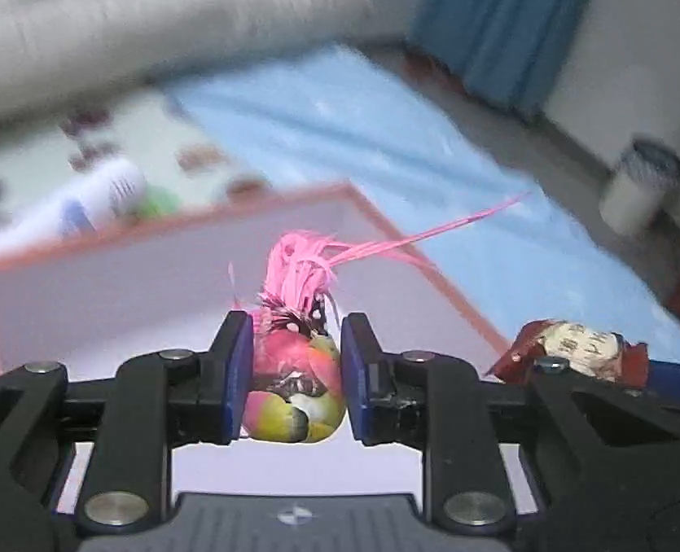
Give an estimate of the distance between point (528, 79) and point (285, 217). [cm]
199.4 cm
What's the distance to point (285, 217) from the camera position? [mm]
471 mm
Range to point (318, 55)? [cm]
92.4 cm
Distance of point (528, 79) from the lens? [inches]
85.6 in
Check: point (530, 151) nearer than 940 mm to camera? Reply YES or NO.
NO
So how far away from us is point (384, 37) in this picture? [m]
2.304 m
